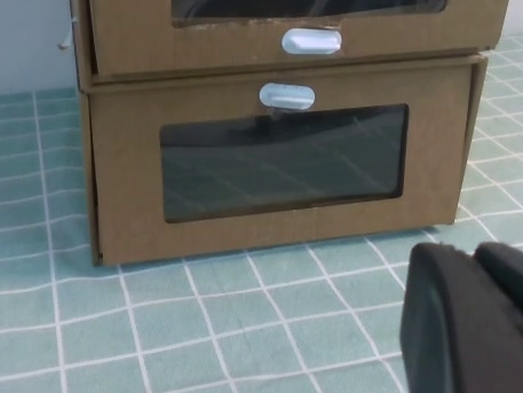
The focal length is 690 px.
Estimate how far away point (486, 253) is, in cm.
11.1
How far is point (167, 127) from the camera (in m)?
0.448
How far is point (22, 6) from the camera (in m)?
0.716
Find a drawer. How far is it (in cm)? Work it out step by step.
Pixel: (245, 162)
Opposite edges: (94, 178), (469, 136)
Span in pixels = √((469 − 94)² + (178 − 136)²) = 377 px
Real span ≈ 26.6 cm
Depth = focal length × real span / span in pixels = 690 × 26.6 / 377 = 48.7 cm
